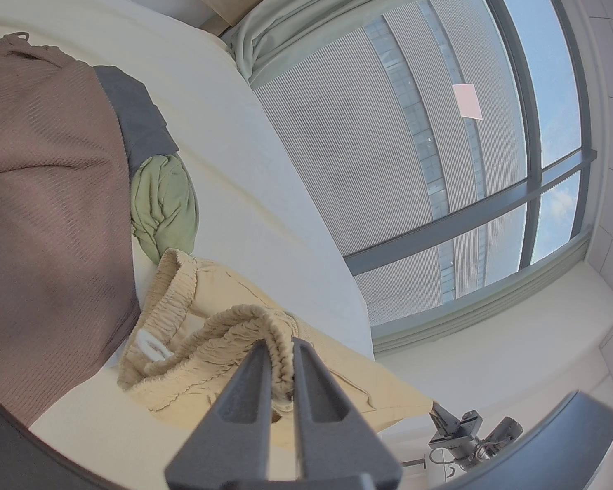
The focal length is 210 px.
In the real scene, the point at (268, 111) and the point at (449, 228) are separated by 1.4 meters, point to point.
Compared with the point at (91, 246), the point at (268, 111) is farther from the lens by 0.9 meters.
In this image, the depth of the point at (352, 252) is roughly 1.6 meters.
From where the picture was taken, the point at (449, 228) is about 1.3 meters away.
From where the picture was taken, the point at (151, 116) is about 0.2 meters away.
